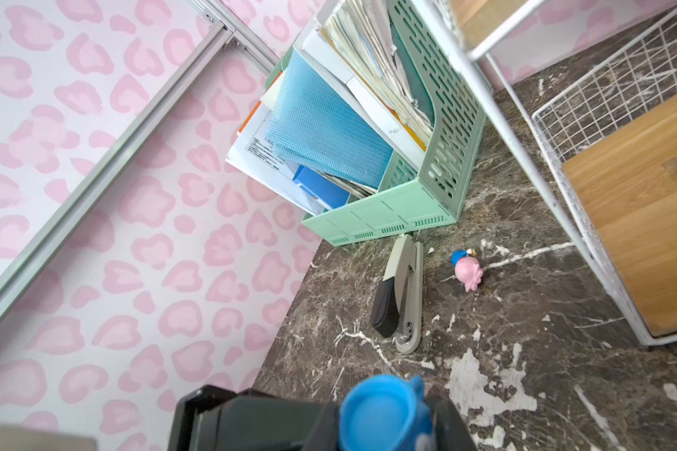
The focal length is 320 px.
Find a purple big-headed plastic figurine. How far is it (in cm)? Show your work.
Position in the image: (468, 271)
Edge pixels: (459, 249), (476, 289)
Size in pixels = √((476 - 459)² + (289 - 249)²) = 43 px
Physical size ≈ 4.8 cm
Distance = focal length · physical size / size in pixels = 320 · 4.8 / 43 = 35.7 cm
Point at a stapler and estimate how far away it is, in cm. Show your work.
Position in the image: (395, 309)
Edge pixels: (394, 343), (399, 236)
Size in pixels = √((399 - 394)² + (343 - 236)²) = 107 px
Physical size ≈ 13.6 cm
Distance = focal length · physical size / size in pixels = 320 · 13.6 / 107 = 40.7 cm
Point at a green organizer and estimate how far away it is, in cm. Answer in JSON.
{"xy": [414, 201], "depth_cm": 43.9}
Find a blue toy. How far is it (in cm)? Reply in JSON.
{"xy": [385, 414], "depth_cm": 8.6}
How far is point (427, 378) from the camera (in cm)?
35.2
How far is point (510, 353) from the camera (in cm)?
30.0
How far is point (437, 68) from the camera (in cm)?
45.6
